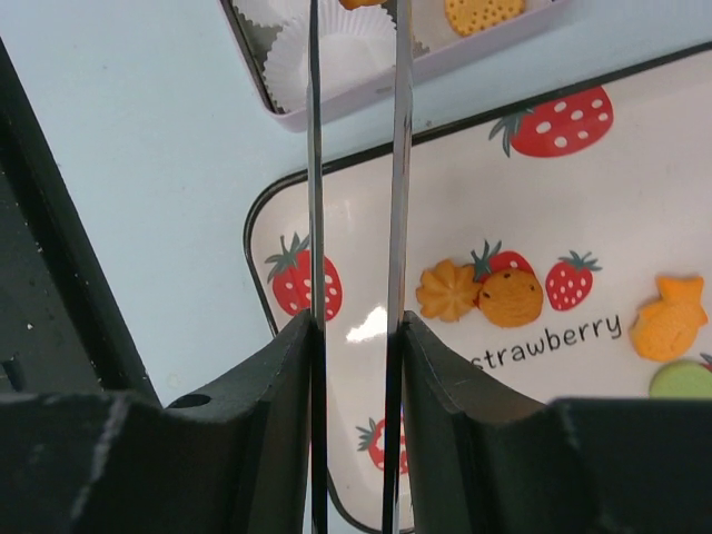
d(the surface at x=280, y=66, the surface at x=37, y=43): 6.6 inches.
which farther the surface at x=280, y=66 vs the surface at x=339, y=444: The surface at x=339, y=444.
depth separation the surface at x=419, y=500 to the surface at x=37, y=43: 7.0 inches.
